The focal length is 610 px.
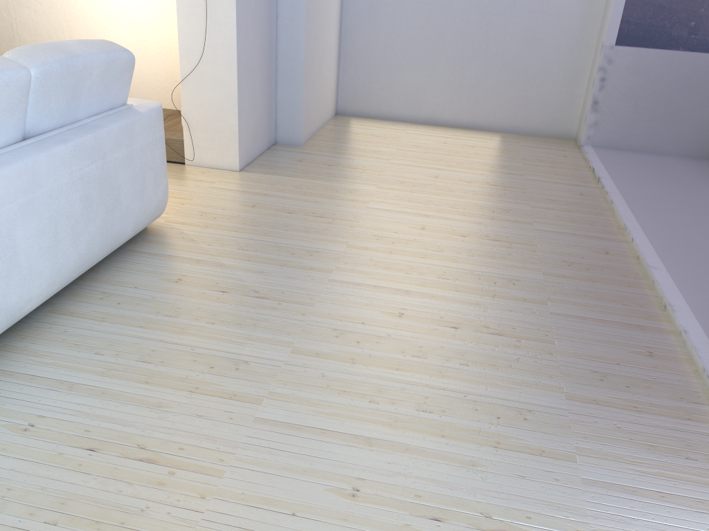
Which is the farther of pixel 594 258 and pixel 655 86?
pixel 655 86

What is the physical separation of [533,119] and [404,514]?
429 cm

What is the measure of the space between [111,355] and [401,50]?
3.92 metres

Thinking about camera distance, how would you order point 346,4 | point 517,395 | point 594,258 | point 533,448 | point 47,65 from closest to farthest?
point 533,448 < point 517,395 < point 47,65 < point 594,258 < point 346,4

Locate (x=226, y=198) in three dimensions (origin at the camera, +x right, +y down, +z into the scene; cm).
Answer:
(-69, -36, 332)

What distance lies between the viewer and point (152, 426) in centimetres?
169

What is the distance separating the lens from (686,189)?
12.8 feet

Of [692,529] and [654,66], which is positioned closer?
[692,529]

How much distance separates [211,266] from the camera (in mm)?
2583

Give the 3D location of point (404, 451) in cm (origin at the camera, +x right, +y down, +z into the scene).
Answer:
(13, 50, 167)

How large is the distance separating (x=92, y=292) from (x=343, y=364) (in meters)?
1.03

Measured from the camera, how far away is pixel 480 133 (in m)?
5.08

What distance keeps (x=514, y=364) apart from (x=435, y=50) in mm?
3629

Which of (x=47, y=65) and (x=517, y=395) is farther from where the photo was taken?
(x=47, y=65)

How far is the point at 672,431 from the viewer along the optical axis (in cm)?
181

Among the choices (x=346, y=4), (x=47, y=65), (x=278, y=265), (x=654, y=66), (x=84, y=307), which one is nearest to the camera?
(x=47, y=65)

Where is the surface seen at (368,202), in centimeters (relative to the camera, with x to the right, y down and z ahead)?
(8, -35, 341)

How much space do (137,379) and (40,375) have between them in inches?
11.4

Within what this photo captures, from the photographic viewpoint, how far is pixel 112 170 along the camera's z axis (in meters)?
2.37

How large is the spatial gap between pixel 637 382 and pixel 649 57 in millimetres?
3313

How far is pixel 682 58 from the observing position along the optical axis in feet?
14.5

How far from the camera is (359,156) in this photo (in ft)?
13.9

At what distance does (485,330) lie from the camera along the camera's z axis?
2.26 m
